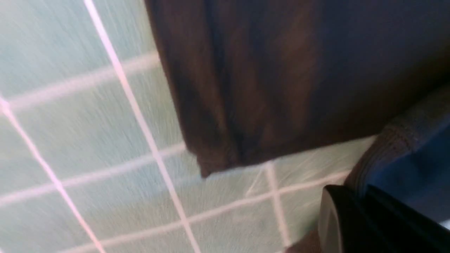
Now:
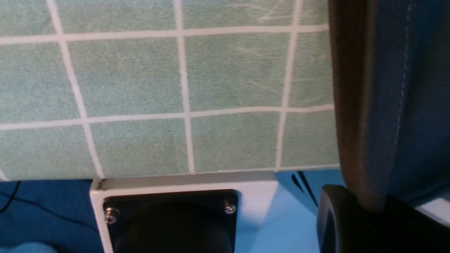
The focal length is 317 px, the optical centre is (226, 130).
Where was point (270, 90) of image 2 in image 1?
[270, 235]
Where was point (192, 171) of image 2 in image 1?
out of view
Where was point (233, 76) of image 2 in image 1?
[235, 233]
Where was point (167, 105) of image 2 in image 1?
out of view
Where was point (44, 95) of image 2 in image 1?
out of view
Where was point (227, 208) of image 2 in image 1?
out of view
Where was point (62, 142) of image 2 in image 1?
out of view
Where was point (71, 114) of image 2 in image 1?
out of view
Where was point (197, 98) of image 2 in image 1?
out of view
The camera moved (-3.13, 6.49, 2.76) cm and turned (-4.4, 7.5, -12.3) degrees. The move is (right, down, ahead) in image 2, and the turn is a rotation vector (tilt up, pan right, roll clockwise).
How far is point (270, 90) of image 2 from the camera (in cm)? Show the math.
Match in image 1: (270, 235)
Lens distortion: small
Without the rotation = (270, 235) rotated by (4.4, -7.5, 12.3) degrees = (208, 211)
Parallax in y = 211 - 90 = 121 px
Pixels from centre = 211 - 130 = 81 px
Depth = (focal length * move down - pixels from centre * move ahead) / parallax = (317 * 6.49 - 81 * 2.76) / 121 = (2057.33 - 223.56) / 121 = 1833.77 / 121 = 15.2 cm
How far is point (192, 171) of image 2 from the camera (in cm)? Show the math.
Match in image 1: out of view, so can't triangulate
Depth ≈ 17.6 cm
